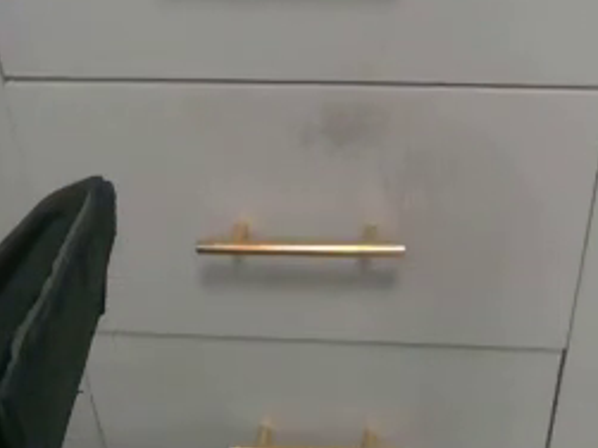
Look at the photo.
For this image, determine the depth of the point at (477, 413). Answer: Around 63.8 cm
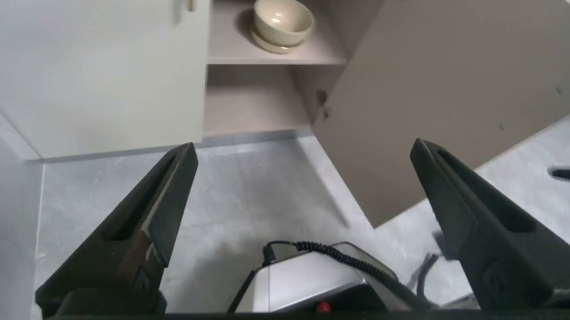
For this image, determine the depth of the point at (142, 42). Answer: Around 53.3 cm
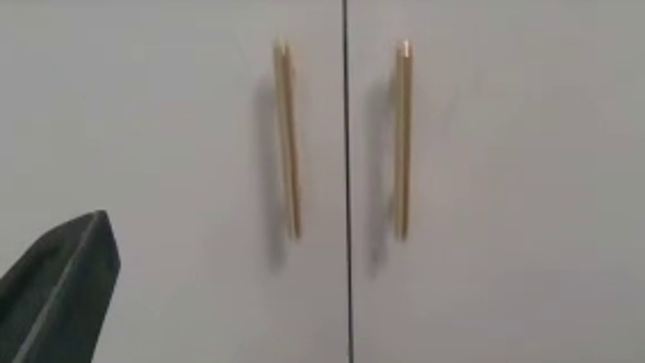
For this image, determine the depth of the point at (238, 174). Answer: Around 57.0 cm
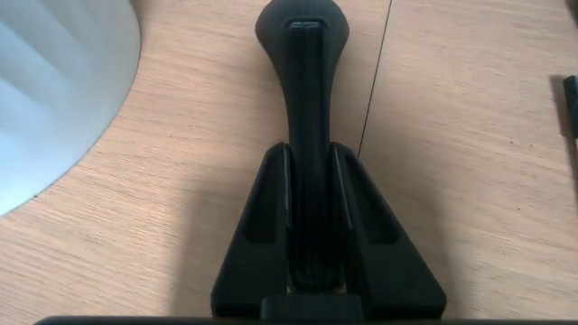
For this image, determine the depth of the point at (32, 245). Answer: Around 13.0 cm
